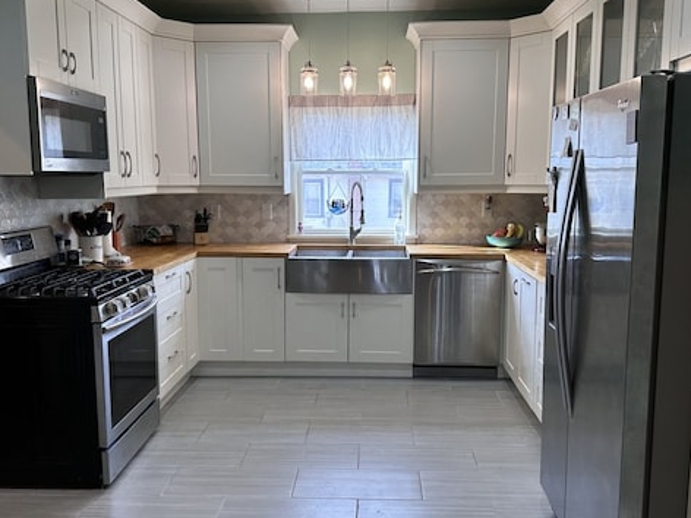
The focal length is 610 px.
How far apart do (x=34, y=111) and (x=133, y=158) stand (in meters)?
1.18

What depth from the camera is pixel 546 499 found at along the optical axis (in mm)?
2688

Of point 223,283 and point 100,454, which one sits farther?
point 223,283

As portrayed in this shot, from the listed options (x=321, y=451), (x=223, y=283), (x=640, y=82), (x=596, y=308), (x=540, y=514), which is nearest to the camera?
(x=640, y=82)

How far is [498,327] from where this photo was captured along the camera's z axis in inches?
164

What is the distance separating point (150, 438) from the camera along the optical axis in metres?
3.33

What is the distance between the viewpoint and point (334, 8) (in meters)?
4.48

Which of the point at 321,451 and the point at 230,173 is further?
the point at 230,173

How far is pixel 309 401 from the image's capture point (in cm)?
390

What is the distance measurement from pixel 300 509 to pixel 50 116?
2.07 m

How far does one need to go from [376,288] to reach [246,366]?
109cm

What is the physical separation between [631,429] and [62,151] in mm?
2614

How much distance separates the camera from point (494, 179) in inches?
169

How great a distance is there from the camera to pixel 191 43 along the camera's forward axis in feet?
14.1

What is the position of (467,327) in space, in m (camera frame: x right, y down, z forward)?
(0.84, 0.47, 4.19)

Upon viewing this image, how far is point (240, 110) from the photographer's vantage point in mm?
4362

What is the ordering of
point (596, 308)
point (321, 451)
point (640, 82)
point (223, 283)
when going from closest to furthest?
1. point (640, 82)
2. point (596, 308)
3. point (321, 451)
4. point (223, 283)

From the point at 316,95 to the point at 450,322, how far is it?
6.42 ft

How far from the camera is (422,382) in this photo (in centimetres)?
424

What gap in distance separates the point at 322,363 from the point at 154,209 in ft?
5.94

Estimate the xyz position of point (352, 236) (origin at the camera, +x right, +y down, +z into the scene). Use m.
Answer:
(0.05, -0.17, 4.69)

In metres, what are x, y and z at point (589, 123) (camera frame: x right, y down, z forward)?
(0.82, -0.45, 2.05)

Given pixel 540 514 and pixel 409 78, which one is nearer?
pixel 540 514
